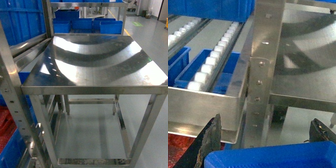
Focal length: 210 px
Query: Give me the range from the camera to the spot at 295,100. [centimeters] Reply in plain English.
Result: Depth: 51 cm.
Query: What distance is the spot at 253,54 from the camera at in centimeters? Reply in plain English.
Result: Roughly 40 cm from the viewpoint.
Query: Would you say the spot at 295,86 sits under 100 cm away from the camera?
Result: yep
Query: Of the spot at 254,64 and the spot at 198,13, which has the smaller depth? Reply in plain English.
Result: The spot at 254,64 is the nearer one.
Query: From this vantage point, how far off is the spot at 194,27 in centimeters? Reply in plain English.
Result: It's roughly 68 cm from the lens.
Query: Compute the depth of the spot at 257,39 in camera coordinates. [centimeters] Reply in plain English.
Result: Approximately 38 cm.
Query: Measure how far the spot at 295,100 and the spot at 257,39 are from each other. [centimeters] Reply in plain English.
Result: That's roughly 20 cm.
